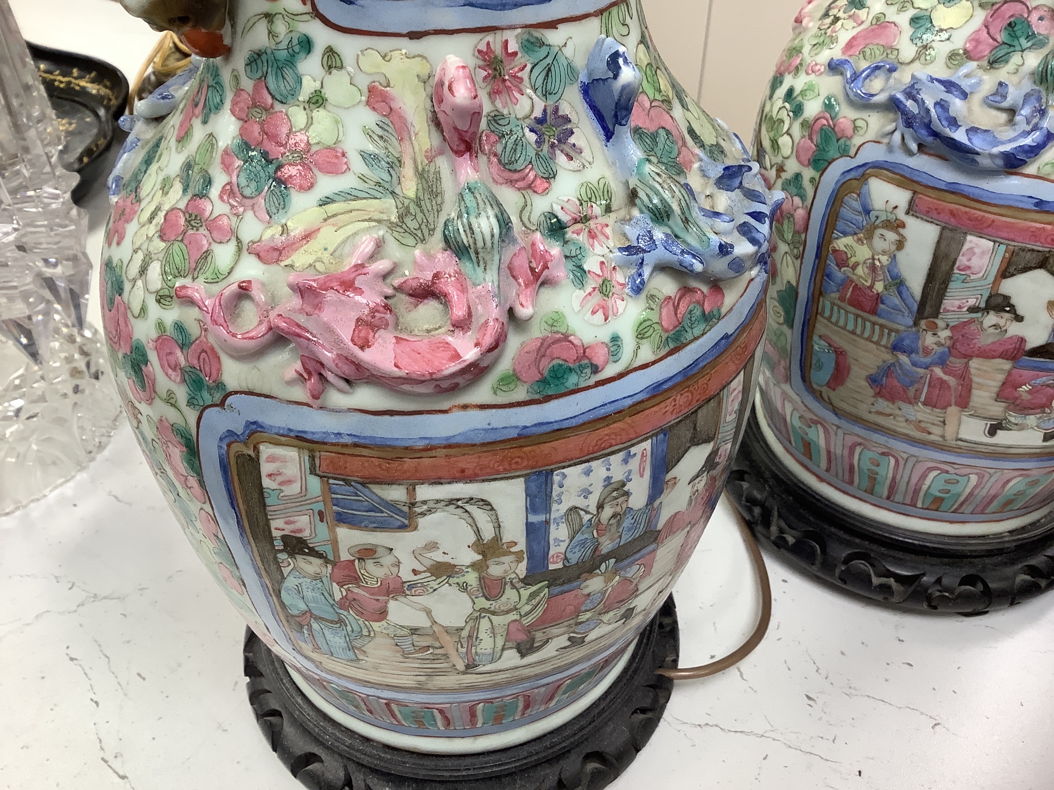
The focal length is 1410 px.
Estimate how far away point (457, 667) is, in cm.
45.4
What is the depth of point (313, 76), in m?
0.392
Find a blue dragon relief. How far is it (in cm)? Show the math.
Pixel: (669, 196)
Edges: (585, 68), (739, 274)
Size in pixels = sqrt((739 - 585)**2 + (274 - 68)**2) = 257 px
Real size ~ 7.4 cm
Depth = focal length * real size / size in pixels = 1410 * 7.4 / 257 = 40.6 cm
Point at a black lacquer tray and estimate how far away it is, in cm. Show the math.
Pixel: (83, 110)
Edges: (71, 53), (97, 180)
Size in pixels = sqrt((97 - 71)**2 + (180 - 53)**2) = 130 px
Real size ~ 8.5 cm
Depth = focal length * real size / size in pixels = 1410 * 8.5 / 130 = 92.2 cm
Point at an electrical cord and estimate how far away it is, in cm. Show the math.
Pixel: (761, 618)
Edges: (708, 675), (757, 542)
Size in pixels = sqrt((757 - 708)**2 + (675 - 542)**2) = 142 px
Real size ~ 5.9 cm
Depth = focal length * real size / size in pixels = 1410 * 5.9 / 142 = 58.6 cm
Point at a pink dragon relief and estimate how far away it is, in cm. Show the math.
Pixel: (362, 293)
Edges: (235, 356), (497, 204)
Size in pixels = sqrt((497 - 235)**2 + (356 - 204)**2) = 303 px
Real size ~ 8.2 cm
Depth = focal length * real size / size in pixels = 1410 * 8.2 / 303 = 38.2 cm
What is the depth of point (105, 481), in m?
0.682
